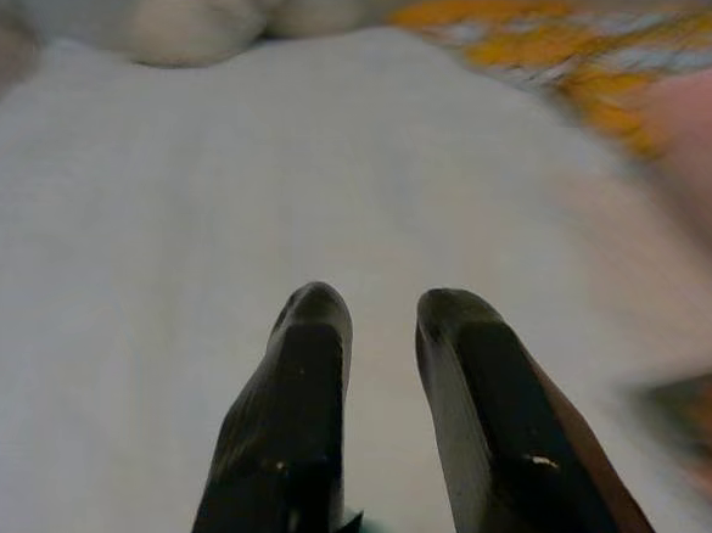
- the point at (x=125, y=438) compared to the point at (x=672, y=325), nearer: The point at (x=125, y=438)
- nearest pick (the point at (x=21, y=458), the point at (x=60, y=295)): The point at (x=21, y=458)
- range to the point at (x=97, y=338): 30.8 centimeters
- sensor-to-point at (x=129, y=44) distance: 82.4 centimeters
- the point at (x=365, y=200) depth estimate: 45.4 centimeters
